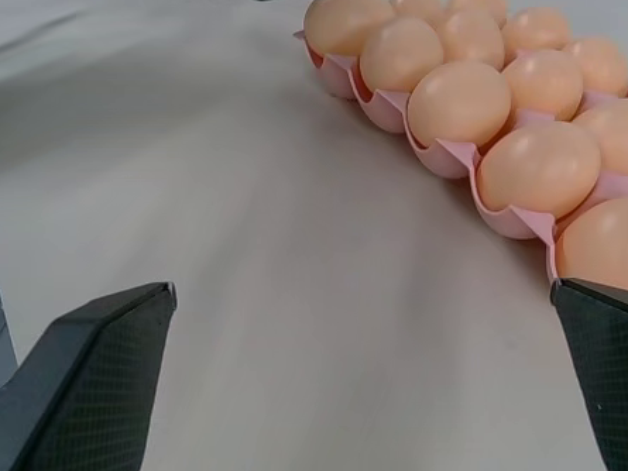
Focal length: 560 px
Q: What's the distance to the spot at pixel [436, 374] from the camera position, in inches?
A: 7.5 inches
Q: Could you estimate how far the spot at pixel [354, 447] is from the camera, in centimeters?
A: 17.1 centimeters
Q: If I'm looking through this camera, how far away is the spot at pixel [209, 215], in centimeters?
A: 25.3 centimeters
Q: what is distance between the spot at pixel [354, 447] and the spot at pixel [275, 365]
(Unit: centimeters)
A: 4.0 centimeters
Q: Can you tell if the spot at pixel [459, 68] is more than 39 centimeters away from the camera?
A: no
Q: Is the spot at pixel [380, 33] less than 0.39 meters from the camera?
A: yes
